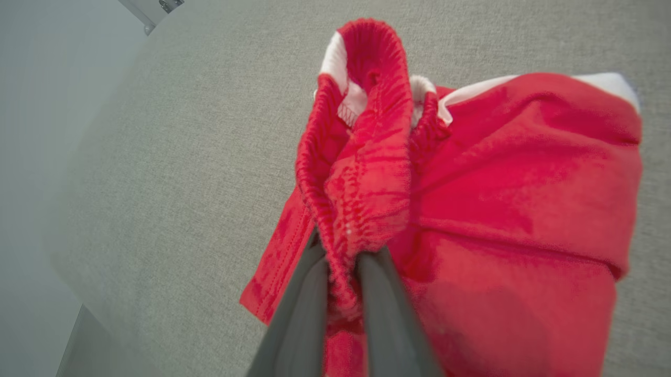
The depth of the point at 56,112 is 558 mm.
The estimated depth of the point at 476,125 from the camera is 135 mm.
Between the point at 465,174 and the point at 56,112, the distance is 850 mm.
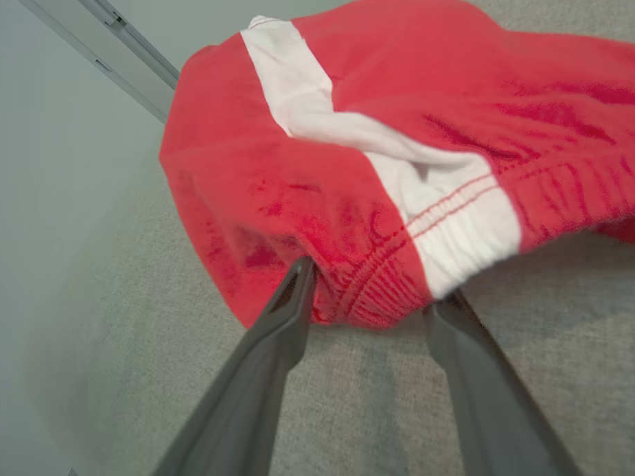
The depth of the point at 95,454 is 218 mm.
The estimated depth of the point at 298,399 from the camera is 132 mm.
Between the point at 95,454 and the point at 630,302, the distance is 287 mm.
